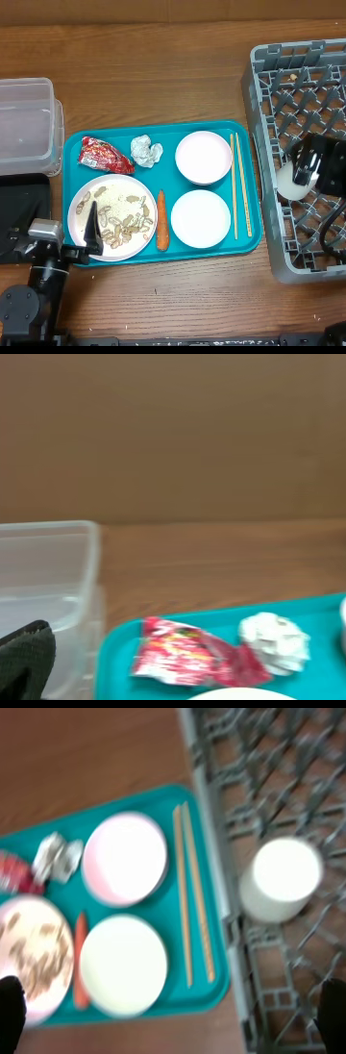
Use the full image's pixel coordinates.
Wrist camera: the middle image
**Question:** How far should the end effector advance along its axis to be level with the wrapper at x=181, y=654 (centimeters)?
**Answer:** 15

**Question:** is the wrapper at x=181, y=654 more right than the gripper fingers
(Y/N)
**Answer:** N

